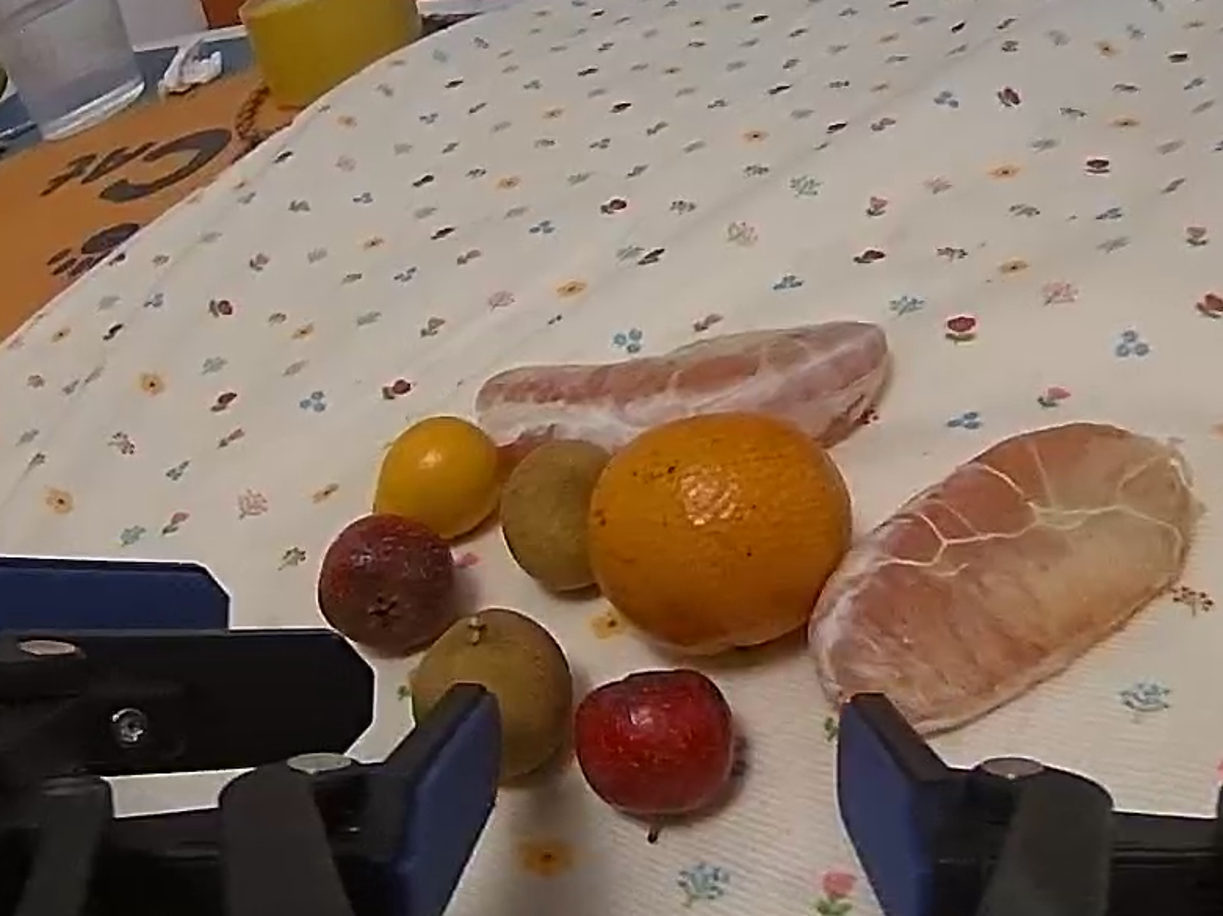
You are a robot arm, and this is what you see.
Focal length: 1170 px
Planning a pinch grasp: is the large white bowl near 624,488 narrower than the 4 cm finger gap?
I don't see a large white bowl.
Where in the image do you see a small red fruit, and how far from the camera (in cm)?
653,741, 16.9 cm
